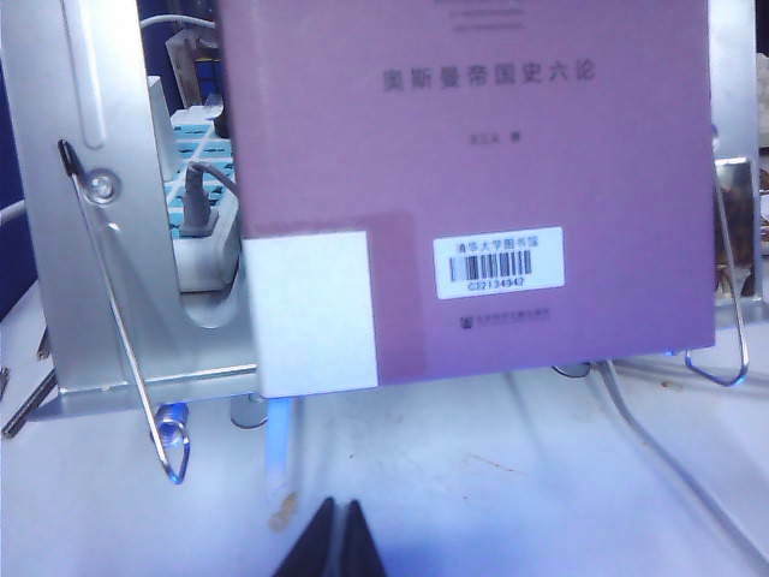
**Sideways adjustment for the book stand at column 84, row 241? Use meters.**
Left by 0.095 m.

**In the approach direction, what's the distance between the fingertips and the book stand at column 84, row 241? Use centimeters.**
About 10.2 cm.

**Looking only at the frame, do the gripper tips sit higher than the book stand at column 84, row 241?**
No.

